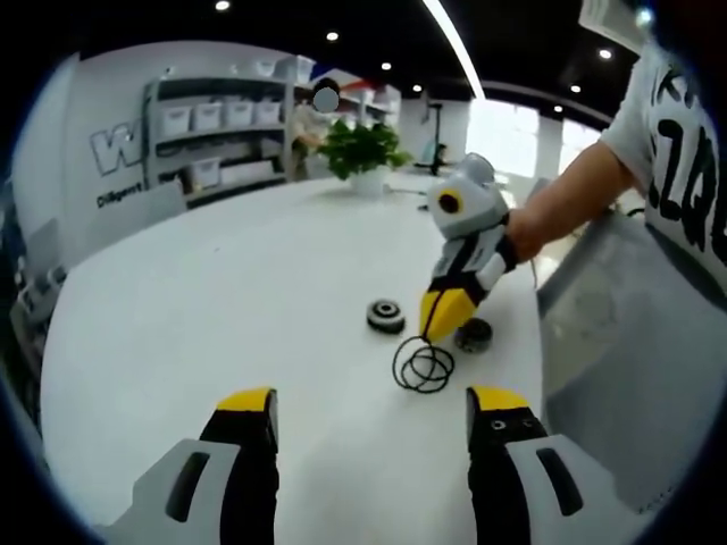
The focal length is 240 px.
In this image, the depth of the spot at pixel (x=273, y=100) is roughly 210.3 centimeters.
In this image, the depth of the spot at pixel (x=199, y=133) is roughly 136.7 centimeters.
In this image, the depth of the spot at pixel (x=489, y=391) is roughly 9.5 centimeters.
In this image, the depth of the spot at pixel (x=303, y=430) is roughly 15.4 centimeters.
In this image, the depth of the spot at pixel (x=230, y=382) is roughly 18.3 centimeters.
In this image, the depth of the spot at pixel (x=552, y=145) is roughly 319.6 centimeters.
